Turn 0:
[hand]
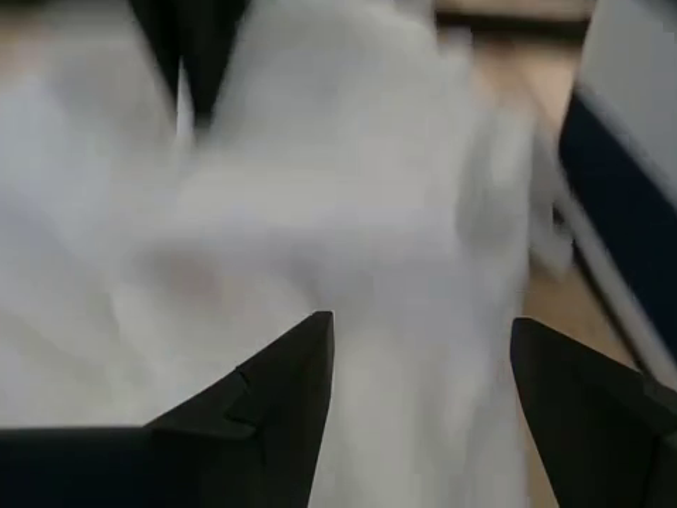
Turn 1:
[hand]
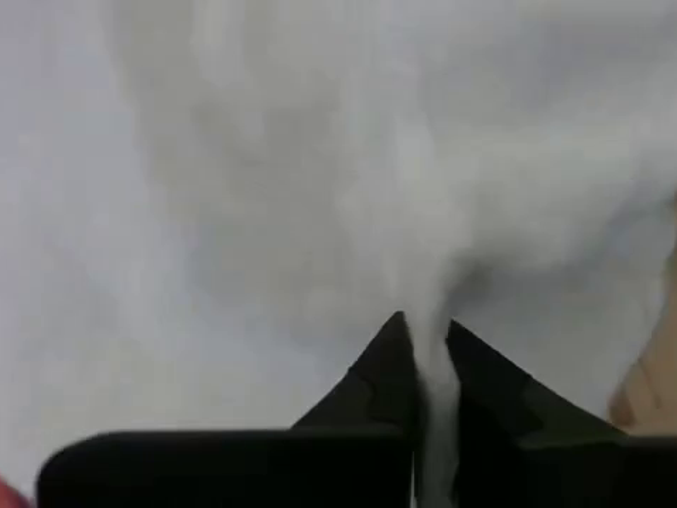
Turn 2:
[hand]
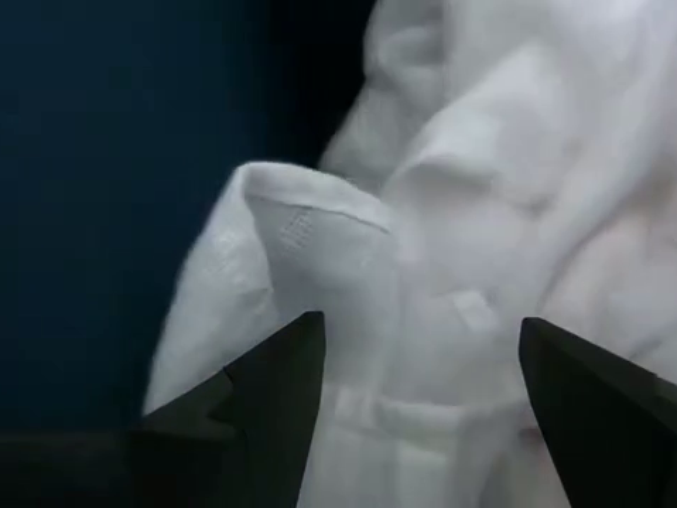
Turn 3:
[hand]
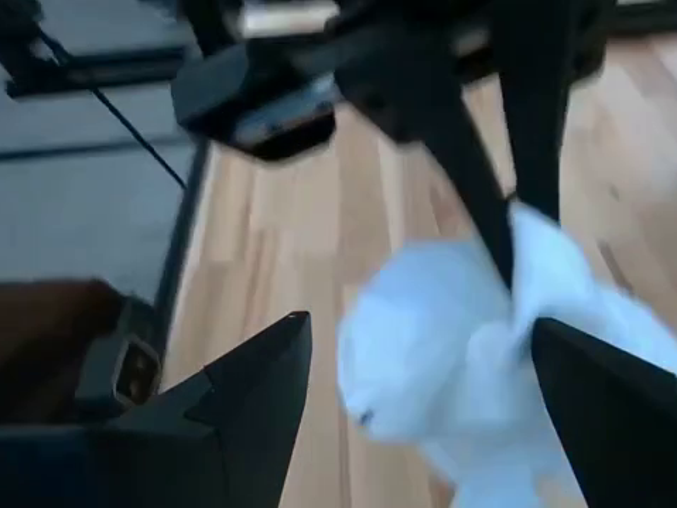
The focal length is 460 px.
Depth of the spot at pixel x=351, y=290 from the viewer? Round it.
About 38 centimetres.
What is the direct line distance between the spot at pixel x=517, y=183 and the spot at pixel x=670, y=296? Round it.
About 31 centimetres.
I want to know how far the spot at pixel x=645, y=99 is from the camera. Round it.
About 49 centimetres.
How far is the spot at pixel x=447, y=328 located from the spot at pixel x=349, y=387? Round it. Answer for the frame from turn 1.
About 3 centimetres.
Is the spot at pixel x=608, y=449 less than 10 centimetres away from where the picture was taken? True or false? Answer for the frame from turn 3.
True.
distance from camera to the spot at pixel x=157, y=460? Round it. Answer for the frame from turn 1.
About 4 centimetres.
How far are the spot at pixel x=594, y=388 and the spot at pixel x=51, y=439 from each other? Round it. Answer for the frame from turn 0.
About 7 centimetres.
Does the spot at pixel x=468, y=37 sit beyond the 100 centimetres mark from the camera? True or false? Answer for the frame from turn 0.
False.
